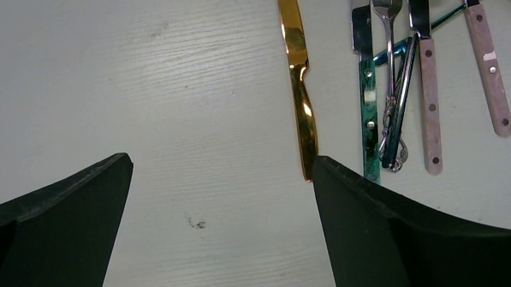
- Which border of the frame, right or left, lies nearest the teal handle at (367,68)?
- Right.
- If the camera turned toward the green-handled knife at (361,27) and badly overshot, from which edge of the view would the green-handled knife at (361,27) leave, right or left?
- Left.
